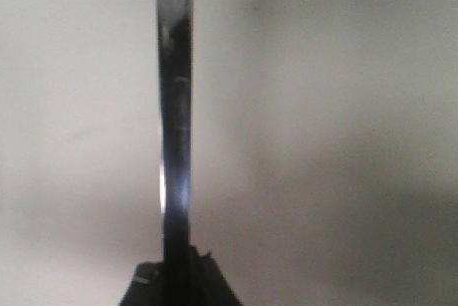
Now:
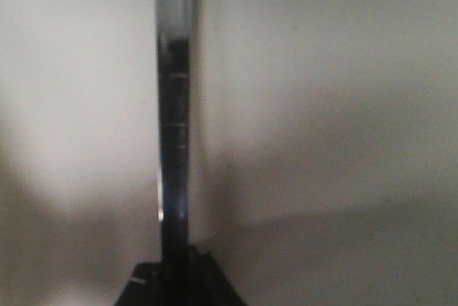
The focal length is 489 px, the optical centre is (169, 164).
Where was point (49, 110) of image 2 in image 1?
[2, 75]
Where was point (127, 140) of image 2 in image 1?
[57, 103]
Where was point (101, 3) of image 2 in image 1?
[48, 2]
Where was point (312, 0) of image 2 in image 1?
[194, 17]
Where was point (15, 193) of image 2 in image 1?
out of view
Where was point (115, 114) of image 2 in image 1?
[51, 83]
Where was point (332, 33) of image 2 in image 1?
[207, 41]
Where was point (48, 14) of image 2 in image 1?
[9, 5]
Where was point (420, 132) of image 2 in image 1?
[263, 117]
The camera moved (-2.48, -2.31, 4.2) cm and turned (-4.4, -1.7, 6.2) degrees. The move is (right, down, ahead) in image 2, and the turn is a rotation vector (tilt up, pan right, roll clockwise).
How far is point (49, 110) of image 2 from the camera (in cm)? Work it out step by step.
Match in image 1: (2, 75)
Lens distortion: small
Corrected for the turn = (2, 75) rotated by (4.4, 1.7, -6.2) degrees = (5, 55)
Parallax in y = 55 - 110 = -55 px
Pixels from centre = 55 - 164 = -109 px
Depth = (focal length * move down - pixels from centre * move ahead) / parallax = (489 * (-2.31) - (-109) * 4.2) / (-55) = (-1129.59 - (-457.8)) / (-55) = -671.79 / (-55) = 12.2 cm
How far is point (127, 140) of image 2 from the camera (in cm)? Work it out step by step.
Match in image 1: (57, 103)
Lens distortion: small
Corrected for the turn = (57, 103) rotated by (4.4, 1.7, -6.2) degrees = (63, 77)
Parallax in x = 63 - 127 = -64 px
Pixels from centre = 63 - 169 = -106 px
Depth = (focal length * move right - pixels from centre * move ahead) / parallax = (489 * (-2.48) - (-106) * 4.2) / (-64) = (-1212.72 - (-445.2)) / (-64) = -767.52 / (-64) = 12.0 cm
